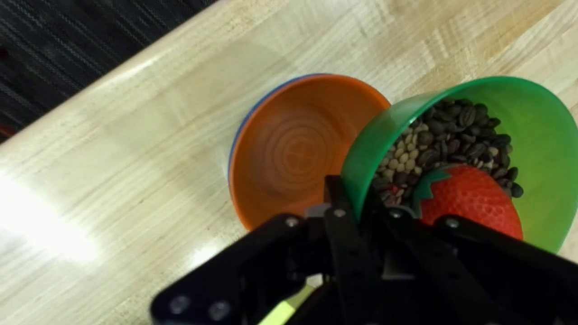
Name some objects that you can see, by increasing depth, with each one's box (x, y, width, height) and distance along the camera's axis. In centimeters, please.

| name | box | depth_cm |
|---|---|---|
| red toy strawberry | [414, 165, 109, 75] | 16.0 |
| dark coffee bean | [458, 106, 17, 21] | 17.5 |
| dark coffee bean | [426, 120, 18, 15] | 17.5 |
| dark coffee bean | [417, 131, 17, 14] | 17.5 |
| dark coffee bean | [416, 149, 23, 18] | 17.8 |
| dark coffee bean | [393, 172, 15, 14] | 17.8 |
| dark coffee bean | [465, 125, 16, 11] | 17.9 |
| dark coffee bean | [406, 172, 14, 14] | 18.0 |
| dark coffee bean | [447, 139, 14, 16] | 18.0 |
| dark coffee bean | [466, 143, 21, 17] | 18.1 |
| dark coffee bean | [493, 134, 18, 14] | 18.2 |
| dark coffee bean | [511, 182, 13, 16] | 18.3 |
| dark coffee bean | [505, 167, 13, 14] | 18.4 |
| dark coffee bean | [492, 167, 16, 12] | 18.4 |
| orange bowl | [228, 74, 163, 156] | 24.9 |

